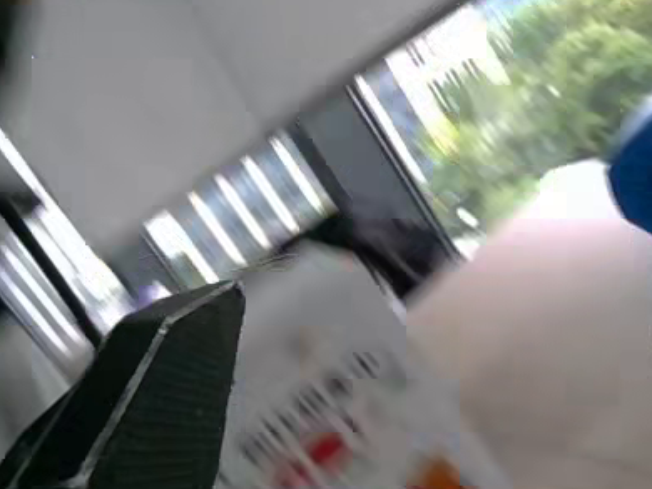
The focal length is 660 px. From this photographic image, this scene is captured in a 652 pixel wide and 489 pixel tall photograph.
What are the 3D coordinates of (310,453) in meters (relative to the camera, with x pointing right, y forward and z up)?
(-0.007, 0.294, -0.092)

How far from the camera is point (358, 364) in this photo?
29.6cm

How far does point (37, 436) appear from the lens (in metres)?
0.066

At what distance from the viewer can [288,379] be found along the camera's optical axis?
293mm

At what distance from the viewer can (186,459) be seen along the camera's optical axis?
0.080 meters

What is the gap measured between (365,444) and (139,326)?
0.773 ft

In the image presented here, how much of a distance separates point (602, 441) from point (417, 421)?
0.104m

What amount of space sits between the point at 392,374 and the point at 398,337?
17mm

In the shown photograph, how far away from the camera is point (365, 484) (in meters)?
0.297

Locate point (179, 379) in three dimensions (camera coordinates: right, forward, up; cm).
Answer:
(-1.7, 7.9, -1.6)

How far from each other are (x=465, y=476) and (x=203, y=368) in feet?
0.826

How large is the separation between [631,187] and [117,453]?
38.8cm

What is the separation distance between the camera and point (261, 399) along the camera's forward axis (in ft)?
0.955

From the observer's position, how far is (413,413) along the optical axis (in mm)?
299

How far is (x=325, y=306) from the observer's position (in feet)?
0.969

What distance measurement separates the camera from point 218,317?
0.305 feet

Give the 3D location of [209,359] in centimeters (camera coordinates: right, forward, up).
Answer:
(-1.5, 8.9, -1.5)
